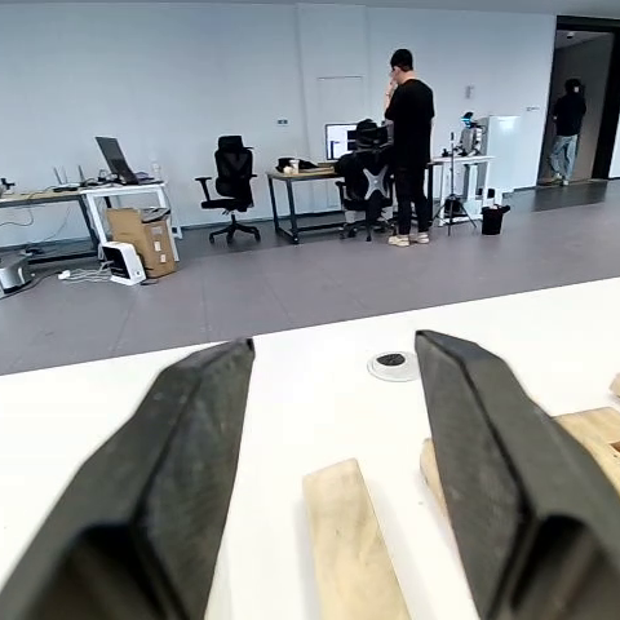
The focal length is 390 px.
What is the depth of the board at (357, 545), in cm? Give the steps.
Physical size ≈ 3.4 cm
Edges: (315, 559), (382, 537)
Apparent size = sqrt((382 - 315)^2 + (559 - 537)^2) = 71 px
Depth = focal length * physical size / apparent size = 390 * 3.4 / 71 = 18.7 cm
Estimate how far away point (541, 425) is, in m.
0.060
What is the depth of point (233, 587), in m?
0.203
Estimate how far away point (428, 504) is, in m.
0.236
